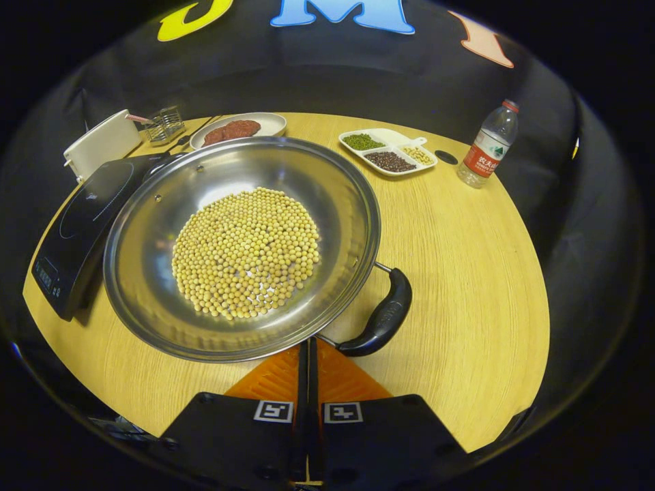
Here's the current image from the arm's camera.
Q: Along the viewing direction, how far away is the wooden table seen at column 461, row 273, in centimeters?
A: ~22.1 centimeters
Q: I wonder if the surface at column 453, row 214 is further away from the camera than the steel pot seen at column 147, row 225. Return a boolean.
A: true
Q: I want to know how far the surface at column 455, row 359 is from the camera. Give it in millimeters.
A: ~160 millimeters
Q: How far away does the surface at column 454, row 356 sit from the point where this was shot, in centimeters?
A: ~16.2 centimeters
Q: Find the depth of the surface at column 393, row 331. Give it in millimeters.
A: ~136 millimeters
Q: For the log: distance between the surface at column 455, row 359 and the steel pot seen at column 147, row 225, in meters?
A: ~0.359 meters
